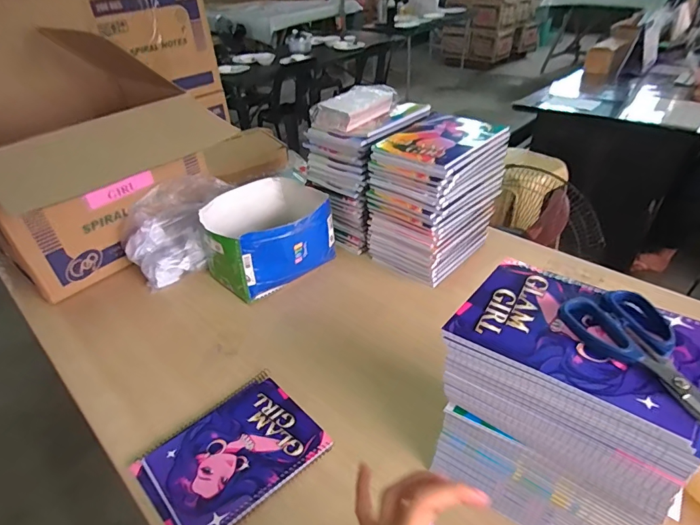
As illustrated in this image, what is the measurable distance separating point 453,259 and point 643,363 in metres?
0.51

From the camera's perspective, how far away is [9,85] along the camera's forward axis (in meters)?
1.11

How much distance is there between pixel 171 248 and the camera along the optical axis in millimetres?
858

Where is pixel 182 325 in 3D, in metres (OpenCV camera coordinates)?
(-0.302, 0.115, 0.737)

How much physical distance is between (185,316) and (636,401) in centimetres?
67.9

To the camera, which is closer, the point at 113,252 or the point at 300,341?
the point at 300,341

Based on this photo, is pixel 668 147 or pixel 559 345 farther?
pixel 668 147

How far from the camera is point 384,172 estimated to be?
78.1cm

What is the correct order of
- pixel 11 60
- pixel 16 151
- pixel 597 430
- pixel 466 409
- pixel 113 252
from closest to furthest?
pixel 597 430 < pixel 466 409 < pixel 16 151 < pixel 113 252 < pixel 11 60

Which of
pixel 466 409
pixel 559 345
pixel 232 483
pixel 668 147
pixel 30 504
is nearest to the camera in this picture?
pixel 559 345

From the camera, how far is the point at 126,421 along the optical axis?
568 mm

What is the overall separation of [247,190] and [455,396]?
640 millimetres

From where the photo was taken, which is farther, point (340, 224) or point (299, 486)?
point (340, 224)

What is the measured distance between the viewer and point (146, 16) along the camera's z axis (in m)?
1.27

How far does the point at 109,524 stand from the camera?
1494 millimetres

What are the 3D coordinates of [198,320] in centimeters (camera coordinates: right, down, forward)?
(-27.6, 10.8, 75.0)

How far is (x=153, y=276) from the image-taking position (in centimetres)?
85.2

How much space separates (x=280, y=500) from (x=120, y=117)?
0.73 metres

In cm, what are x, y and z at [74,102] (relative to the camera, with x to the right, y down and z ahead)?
(-82.5, -47.3, 127.5)

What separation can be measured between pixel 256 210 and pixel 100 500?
1.47 m

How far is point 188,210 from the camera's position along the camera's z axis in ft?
2.95

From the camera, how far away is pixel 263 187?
0.92 meters

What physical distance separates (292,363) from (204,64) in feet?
3.86
